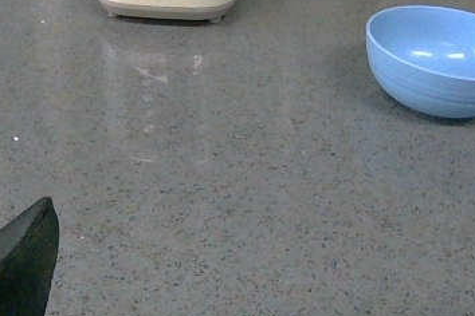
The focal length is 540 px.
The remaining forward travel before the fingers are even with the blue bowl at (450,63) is 0.352 m.
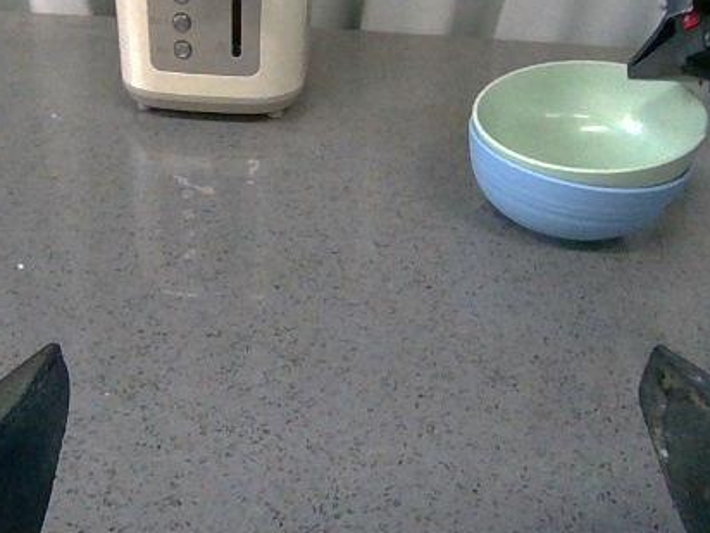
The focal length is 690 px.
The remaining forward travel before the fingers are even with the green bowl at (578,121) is 0.371 m.
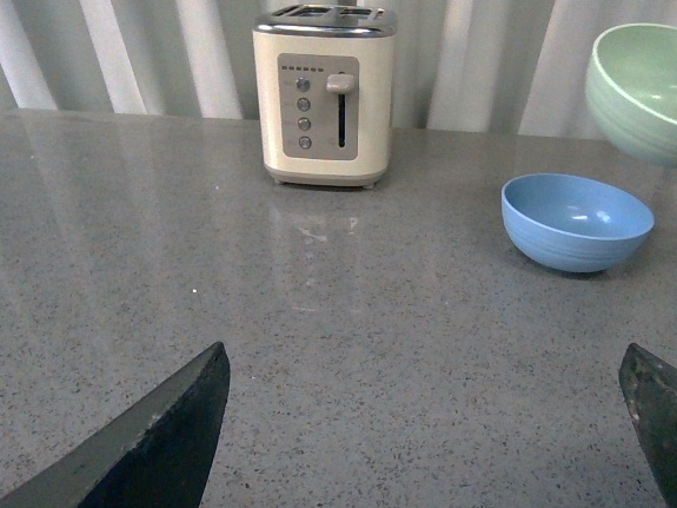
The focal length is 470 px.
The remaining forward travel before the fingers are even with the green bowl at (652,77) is 0.358 m.
